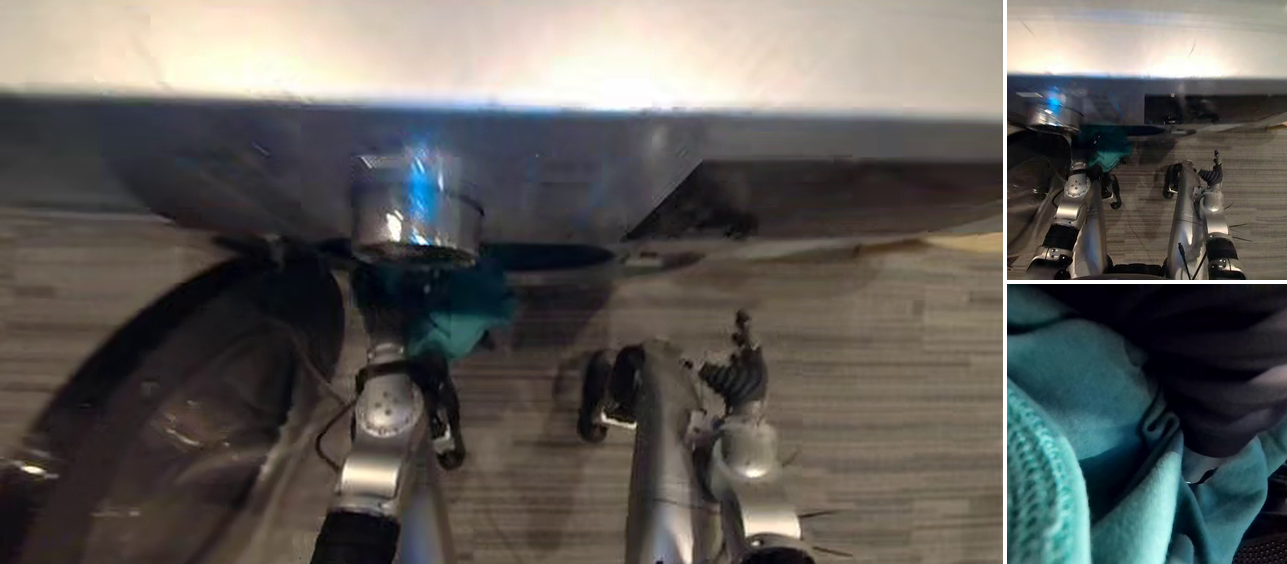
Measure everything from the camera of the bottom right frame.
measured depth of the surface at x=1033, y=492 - 6.6 centimeters.
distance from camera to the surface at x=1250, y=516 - 11.1 centimeters.
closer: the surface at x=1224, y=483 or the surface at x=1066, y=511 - The surface at x=1066, y=511.
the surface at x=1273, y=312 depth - 6.3 centimeters.
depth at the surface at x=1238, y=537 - 10.2 centimeters.
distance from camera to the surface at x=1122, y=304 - 7.0 centimeters.
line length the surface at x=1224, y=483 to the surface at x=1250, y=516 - 2.7 centimeters.
